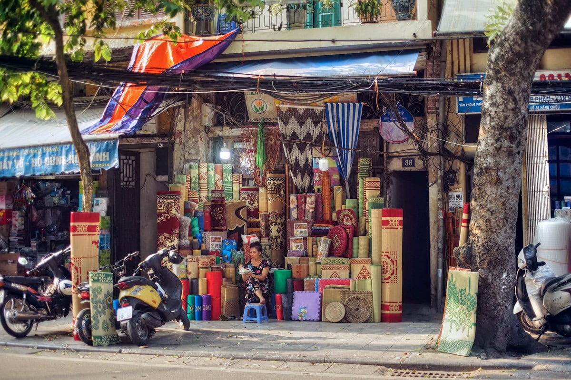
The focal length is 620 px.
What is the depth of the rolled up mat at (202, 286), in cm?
1043.0
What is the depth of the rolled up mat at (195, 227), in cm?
1123.4
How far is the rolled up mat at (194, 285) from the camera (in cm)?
1054.7
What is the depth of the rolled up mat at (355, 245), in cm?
1022.7
